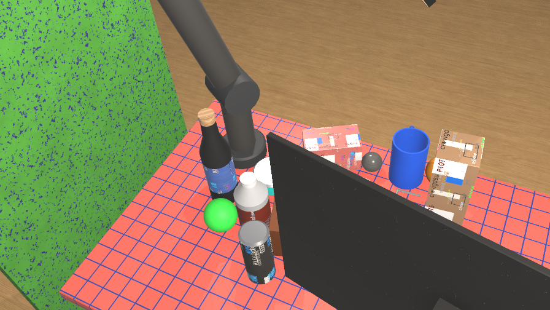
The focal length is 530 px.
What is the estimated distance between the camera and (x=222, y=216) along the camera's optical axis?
1003 millimetres

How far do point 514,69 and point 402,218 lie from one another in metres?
1.915

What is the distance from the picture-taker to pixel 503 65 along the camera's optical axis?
88.50 inches

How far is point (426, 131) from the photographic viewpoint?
203.0 cm

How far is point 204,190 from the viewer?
112.5 centimetres

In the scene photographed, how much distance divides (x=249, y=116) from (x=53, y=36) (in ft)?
1.307

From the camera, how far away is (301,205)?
694 millimetres

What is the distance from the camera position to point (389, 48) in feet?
7.844

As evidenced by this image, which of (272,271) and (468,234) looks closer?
(468,234)

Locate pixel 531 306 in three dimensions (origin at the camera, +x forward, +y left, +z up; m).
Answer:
(0.529, -0.256, -0.151)

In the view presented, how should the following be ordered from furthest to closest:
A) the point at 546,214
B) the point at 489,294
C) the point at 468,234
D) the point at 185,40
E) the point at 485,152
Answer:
the point at 485,152 → the point at 546,214 → the point at 185,40 → the point at 489,294 → the point at 468,234

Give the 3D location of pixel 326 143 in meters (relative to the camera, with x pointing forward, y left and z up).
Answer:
(1.087, -0.105, 0.025)

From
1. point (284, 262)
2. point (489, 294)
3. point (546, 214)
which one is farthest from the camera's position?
point (546, 214)

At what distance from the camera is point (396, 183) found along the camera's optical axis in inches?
42.58

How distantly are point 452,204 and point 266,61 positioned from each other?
5.285 feet

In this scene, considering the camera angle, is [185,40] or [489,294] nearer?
[489,294]

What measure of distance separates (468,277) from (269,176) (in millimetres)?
575

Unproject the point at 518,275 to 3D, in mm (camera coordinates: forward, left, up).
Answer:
(511, -235, -116)

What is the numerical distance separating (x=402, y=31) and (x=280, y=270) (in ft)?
5.849

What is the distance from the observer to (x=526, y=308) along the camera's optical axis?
536mm

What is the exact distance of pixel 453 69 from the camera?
2.259m

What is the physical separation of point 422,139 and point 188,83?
1.486m
